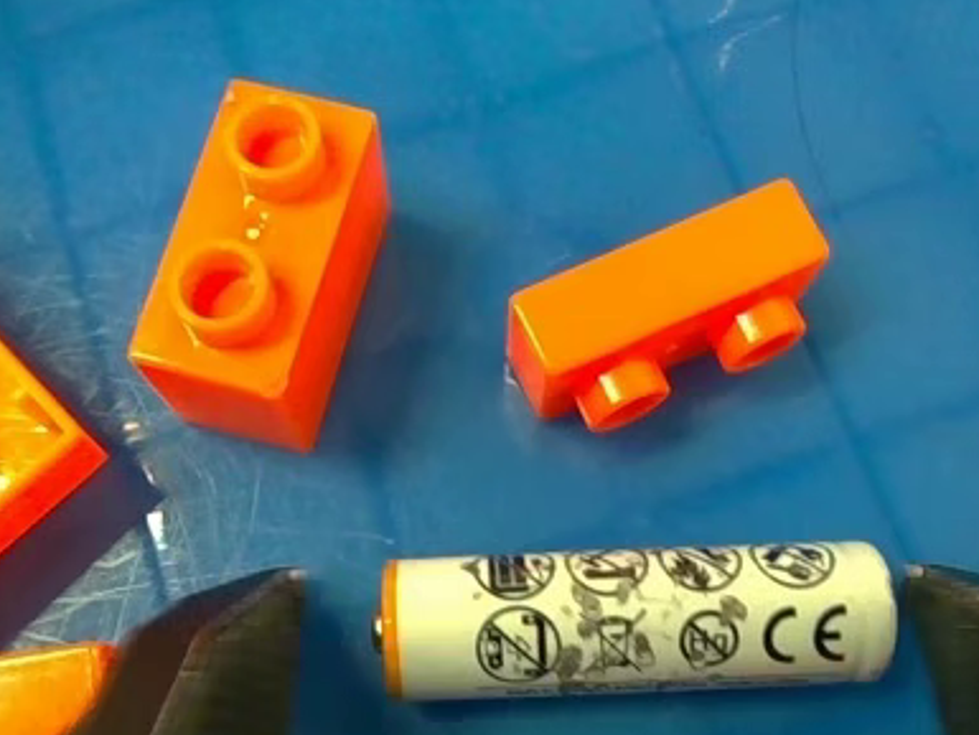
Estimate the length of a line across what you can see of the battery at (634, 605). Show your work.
Real size ≈ 1.4 cm
Edge pixels: (632, 551), (638, 691)
Apparent size = √((638 - 632)² + (691 - 551)²) = 140 px
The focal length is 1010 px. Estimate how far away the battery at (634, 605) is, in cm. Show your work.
Depth = focal length · real size / apparent size = 1010 · 1.4 / 140 = 10.1 cm
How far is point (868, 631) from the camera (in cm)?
9.8
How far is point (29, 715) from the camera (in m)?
0.09
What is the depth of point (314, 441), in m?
0.11
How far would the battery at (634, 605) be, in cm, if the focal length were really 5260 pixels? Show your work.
Depth = focal length · real size / apparent size = 5260 · 1.4 / 140 = 52.6 cm
